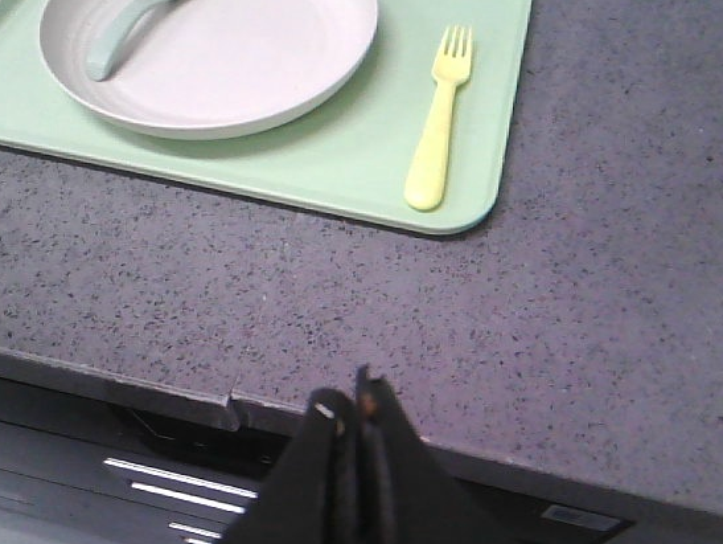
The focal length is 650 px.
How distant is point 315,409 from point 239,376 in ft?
0.753

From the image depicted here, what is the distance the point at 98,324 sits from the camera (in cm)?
33.8

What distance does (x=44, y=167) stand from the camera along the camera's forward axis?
39.7 centimetres

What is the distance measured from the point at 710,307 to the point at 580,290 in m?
0.065

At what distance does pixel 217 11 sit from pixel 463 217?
0.819ft

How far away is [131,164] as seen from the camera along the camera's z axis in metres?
0.382

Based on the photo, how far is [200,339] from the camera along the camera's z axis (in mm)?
334

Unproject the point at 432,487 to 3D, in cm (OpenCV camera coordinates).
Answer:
(0.9, 2.6, 8.1)

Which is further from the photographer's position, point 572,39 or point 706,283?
point 572,39

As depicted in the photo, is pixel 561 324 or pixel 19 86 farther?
pixel 19 86

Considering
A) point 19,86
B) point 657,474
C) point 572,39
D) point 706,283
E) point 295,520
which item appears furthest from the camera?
point 572,39

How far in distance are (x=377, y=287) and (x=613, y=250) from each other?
13.4 centimetres

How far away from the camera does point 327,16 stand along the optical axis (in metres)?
0.476

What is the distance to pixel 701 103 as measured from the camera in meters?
0.434

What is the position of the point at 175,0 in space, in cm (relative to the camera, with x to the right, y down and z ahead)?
(-13.8, -20.1, 47.7)

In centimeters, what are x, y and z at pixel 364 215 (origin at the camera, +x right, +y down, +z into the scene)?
(0.1, -3.2, 36.5)

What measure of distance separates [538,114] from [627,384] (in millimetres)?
188

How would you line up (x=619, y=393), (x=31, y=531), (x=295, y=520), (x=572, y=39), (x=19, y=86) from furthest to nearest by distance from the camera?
(x=31, y=531), (x=572, y=39), (x=19, y=86), (x=619, y=393), (x=295, y=520)

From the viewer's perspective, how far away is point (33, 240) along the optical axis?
0.367 m

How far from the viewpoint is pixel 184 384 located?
321 millimetres

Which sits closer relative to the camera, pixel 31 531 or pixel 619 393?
pixel 619 393

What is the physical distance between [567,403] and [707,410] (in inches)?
2.57

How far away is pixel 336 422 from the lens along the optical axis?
9.7 centimetres
